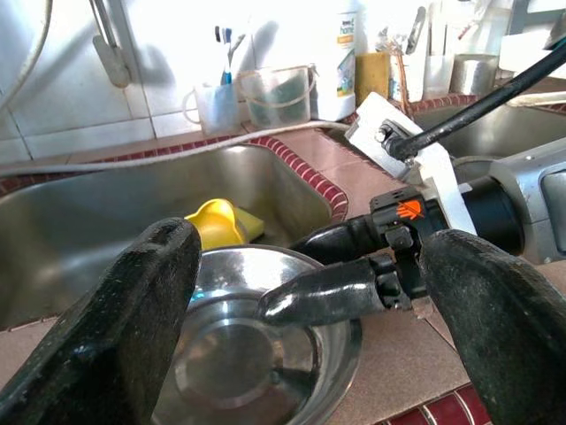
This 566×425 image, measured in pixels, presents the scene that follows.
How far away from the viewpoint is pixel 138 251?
7.5cm

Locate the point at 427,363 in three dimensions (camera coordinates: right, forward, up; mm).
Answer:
(77, 193, -84)

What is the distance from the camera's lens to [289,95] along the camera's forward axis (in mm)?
540

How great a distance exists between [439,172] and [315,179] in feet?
0.841

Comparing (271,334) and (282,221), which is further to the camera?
(282,221)

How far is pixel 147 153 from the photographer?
1.779 ft

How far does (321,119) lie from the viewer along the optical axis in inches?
24.07

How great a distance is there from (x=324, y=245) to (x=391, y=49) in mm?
514

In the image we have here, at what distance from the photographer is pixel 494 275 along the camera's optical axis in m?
0.071

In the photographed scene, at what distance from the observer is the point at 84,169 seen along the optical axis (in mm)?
507

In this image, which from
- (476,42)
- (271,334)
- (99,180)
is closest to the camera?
(271,334)

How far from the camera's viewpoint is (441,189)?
0.165m

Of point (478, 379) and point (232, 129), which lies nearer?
point (478, 379)

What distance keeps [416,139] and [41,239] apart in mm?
539

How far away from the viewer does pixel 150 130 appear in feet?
1.967

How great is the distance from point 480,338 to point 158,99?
0.609m

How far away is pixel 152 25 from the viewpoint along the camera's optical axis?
539mm

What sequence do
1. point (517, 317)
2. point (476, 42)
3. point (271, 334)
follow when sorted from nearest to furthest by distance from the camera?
1. point (517, 317)
2. point (271, 334)
3. point (476, 42)

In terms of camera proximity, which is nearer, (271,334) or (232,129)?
(271,334)

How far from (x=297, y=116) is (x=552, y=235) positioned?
0.436m

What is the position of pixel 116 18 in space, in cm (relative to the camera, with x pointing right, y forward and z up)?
(-25.3, 51.8, 28.5)

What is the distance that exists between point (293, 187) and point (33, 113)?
41.4 cm

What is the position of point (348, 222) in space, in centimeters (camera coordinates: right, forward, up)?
(4.1, 24.2, -0.8)
